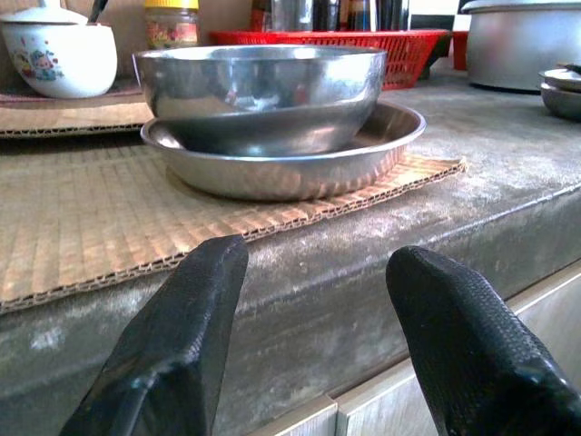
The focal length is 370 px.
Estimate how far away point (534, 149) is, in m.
0.297
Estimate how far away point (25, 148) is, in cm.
27.0
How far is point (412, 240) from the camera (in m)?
0.171
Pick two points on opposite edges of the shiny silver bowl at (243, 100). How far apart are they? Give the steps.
Actual span ≈ 12.6 cm
Edge pixels: (146, 100), (376, 100)
Span in pixels = 376 - 146 = 230 px
